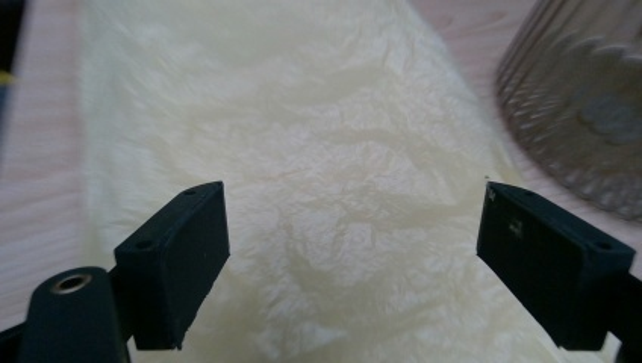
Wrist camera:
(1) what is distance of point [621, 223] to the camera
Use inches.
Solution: 7.4
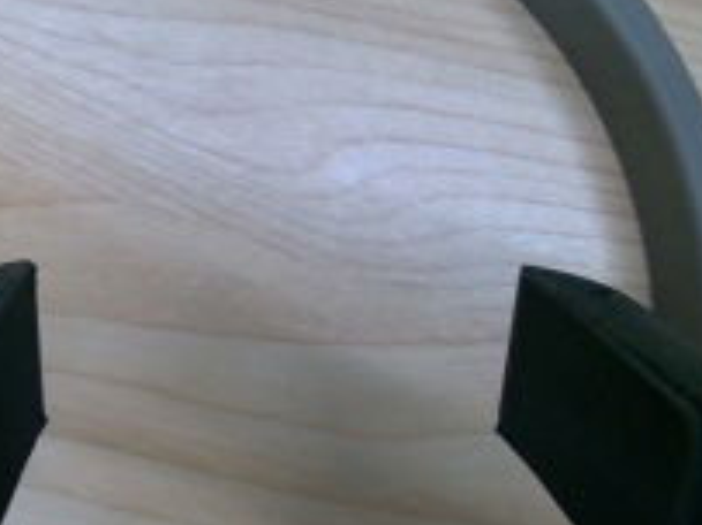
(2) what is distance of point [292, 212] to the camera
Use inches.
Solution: 5.6
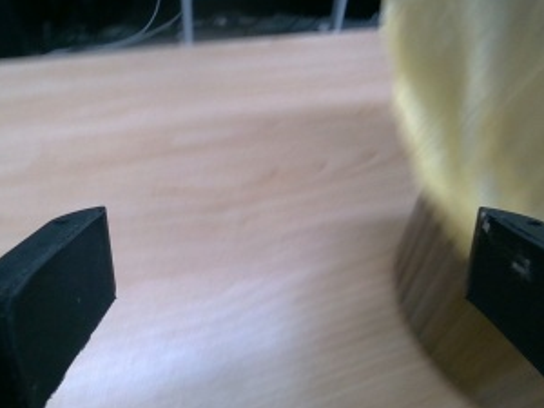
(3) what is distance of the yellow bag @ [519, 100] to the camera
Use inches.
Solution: 4.9
